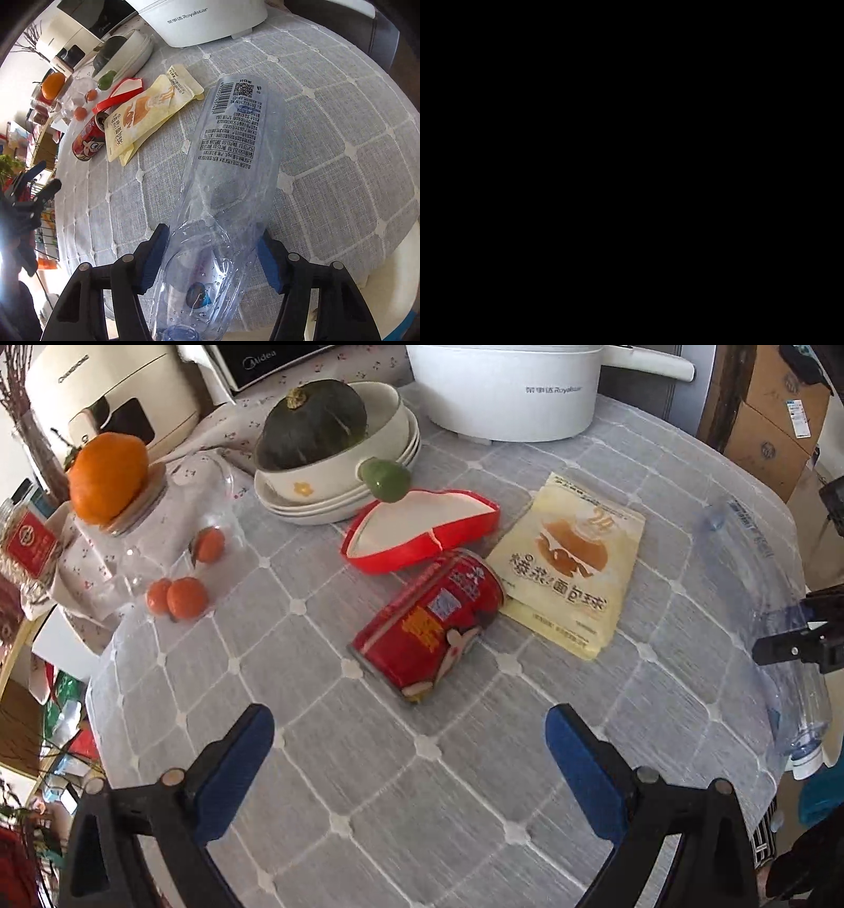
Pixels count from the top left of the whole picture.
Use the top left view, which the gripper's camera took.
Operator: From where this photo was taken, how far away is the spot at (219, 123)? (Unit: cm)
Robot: Approx. 10.4 cm.
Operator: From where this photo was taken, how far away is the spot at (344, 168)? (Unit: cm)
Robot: Approx. 10.0 cm.
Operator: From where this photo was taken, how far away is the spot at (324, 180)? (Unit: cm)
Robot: Approx. 10.6 cm.
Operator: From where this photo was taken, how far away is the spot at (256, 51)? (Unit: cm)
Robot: Approx. 15.8 cm.
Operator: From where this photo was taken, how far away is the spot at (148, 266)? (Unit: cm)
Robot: Approx. 7.2 cm.
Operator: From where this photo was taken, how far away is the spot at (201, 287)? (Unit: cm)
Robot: Approx. 8.7 cm.
